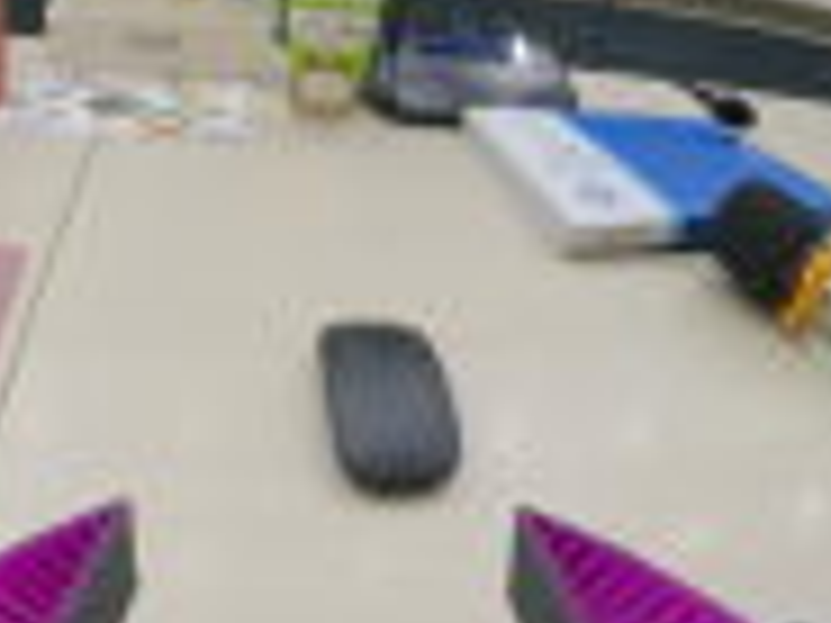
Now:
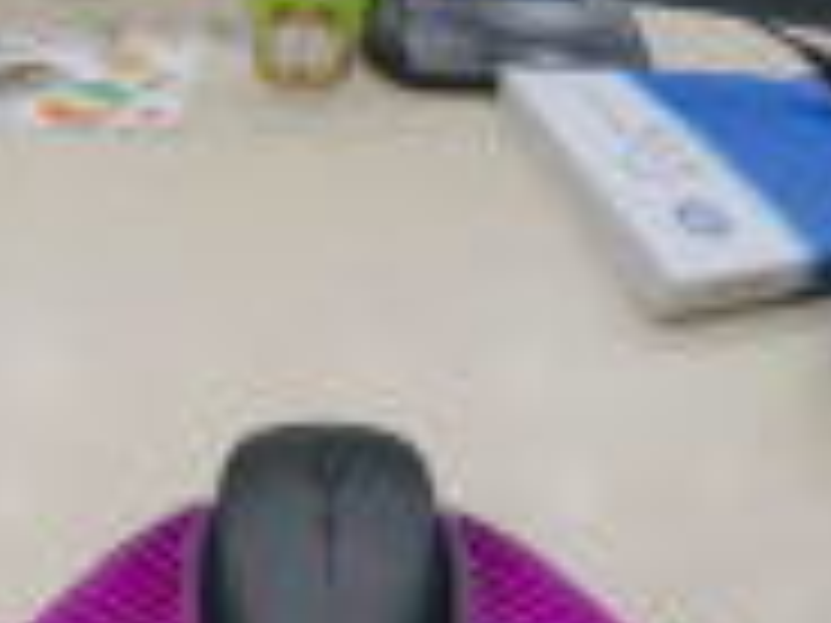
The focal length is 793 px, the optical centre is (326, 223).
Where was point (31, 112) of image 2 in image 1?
[128, 126]
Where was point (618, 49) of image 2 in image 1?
[553, 97]
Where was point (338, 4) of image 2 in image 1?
[351, 59]
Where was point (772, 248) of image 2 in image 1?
[647, 211]
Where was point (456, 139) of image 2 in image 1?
[431, 154]
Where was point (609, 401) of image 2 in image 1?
[531, 295]
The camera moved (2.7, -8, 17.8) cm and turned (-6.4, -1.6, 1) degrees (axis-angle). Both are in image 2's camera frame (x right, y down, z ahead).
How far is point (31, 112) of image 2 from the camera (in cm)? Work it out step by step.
Match in image 1: (128, 126)
Lens distortion: too large to triangulate
Depth by eye ~ 43.9 cm
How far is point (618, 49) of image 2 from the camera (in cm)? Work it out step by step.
Match in image 1: (553, 97)
Lens distortion: too large to triangulate
Depth by eye ~ 51.9 cm
